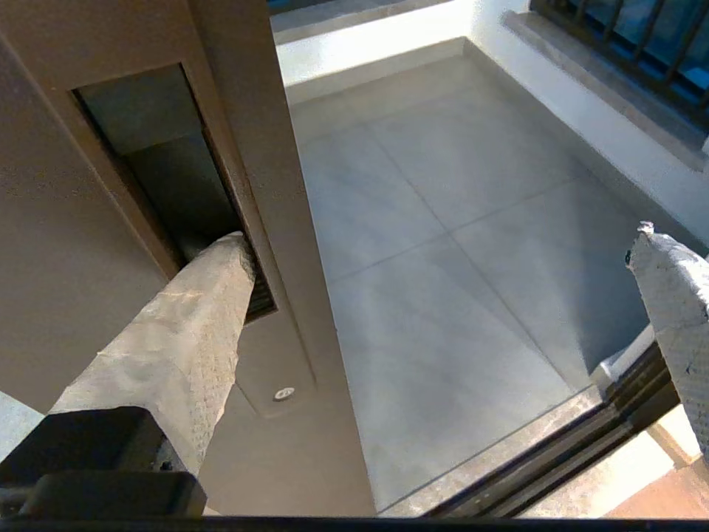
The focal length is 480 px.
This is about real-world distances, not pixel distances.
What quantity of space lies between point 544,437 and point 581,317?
34.9cm

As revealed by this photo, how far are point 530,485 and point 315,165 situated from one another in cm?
112.3

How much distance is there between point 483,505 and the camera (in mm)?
958

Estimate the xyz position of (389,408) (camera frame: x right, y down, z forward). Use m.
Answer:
(0.084, 0.337, 1.126)

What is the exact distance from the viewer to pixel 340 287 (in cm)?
132.4

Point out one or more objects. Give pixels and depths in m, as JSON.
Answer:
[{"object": "floor track", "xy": [594, 443], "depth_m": 1.001}]

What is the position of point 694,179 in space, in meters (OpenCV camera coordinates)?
(0.895, -0.230, 1.173)

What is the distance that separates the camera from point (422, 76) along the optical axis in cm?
182.5

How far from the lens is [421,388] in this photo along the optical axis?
114.9 cm

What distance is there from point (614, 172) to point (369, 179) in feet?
2.49

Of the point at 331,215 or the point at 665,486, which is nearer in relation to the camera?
the point at 665,486

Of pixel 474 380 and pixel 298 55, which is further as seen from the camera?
pixel 298 55

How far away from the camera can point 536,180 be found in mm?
1487

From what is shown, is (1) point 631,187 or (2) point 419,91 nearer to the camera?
(1) point 631,187

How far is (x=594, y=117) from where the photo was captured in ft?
4.47

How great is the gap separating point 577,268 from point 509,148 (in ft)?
1.64

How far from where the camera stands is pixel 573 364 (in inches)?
45.06

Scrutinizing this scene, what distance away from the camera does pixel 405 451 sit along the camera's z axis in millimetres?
1070
